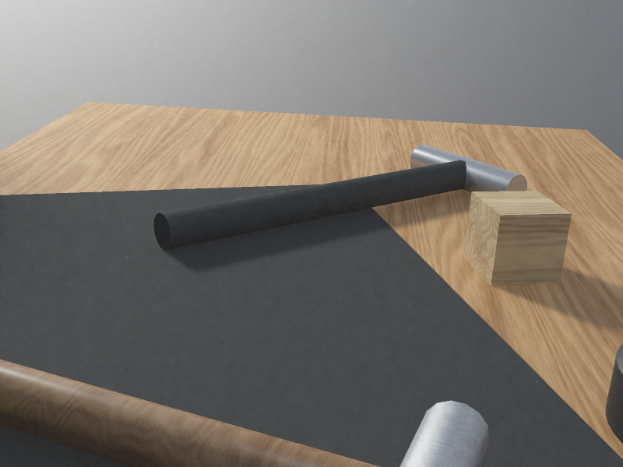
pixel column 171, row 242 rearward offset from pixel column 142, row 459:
21.2 centimetres
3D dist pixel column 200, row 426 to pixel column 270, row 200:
27.3 centimetres
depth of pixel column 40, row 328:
40.1 centimetres
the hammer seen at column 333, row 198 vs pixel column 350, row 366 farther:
The hammer seen at column 333, row 198
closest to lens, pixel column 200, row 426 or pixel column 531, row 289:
Pixel column 200, row 426
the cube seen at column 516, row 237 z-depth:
47.0 centimetres
